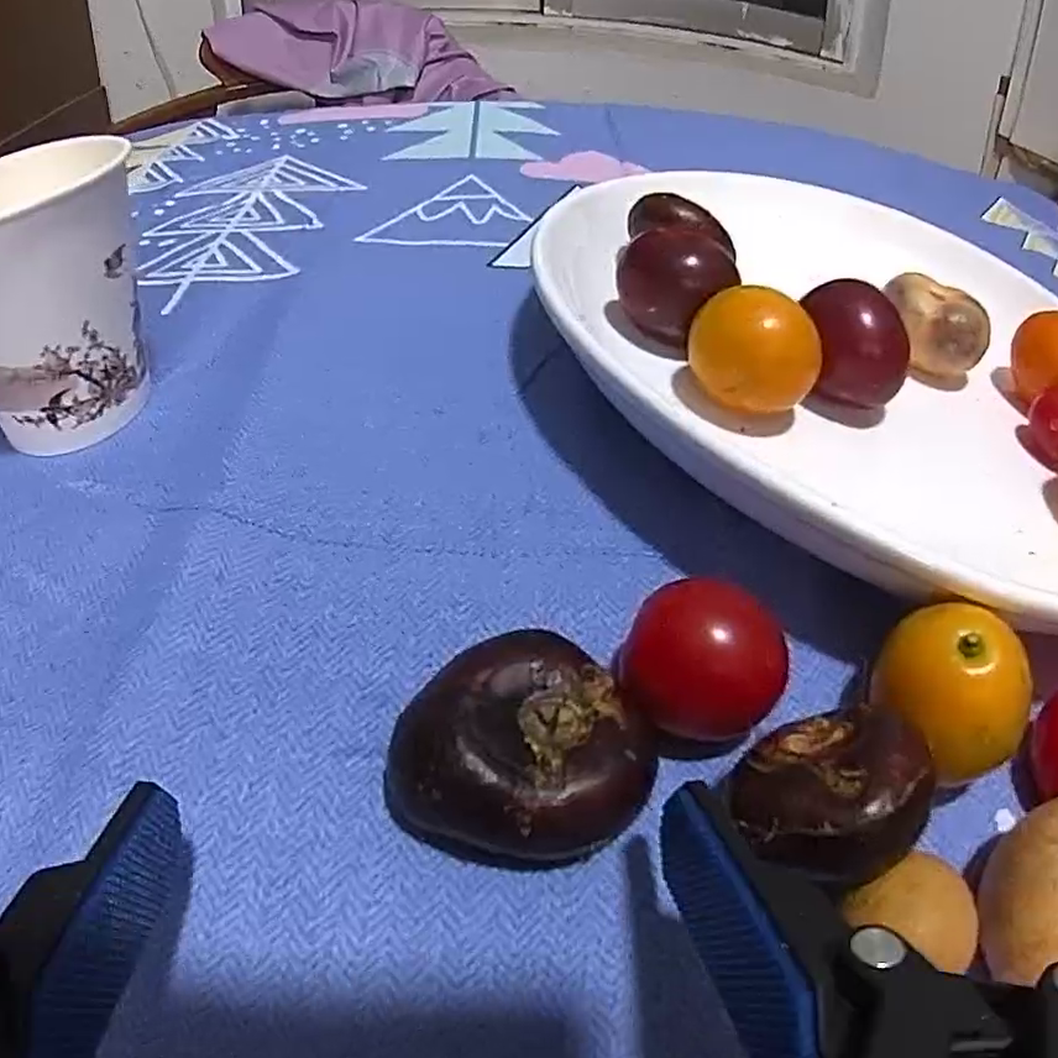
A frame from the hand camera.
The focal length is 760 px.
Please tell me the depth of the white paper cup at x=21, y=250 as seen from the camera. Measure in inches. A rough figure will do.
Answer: approx. 6 in
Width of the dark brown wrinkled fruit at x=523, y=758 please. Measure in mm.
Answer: approx. 43 mm
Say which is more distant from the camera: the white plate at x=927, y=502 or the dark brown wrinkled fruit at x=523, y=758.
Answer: the white plate
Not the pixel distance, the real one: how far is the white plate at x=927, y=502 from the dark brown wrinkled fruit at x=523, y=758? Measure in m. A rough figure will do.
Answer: approx. 0.15 m
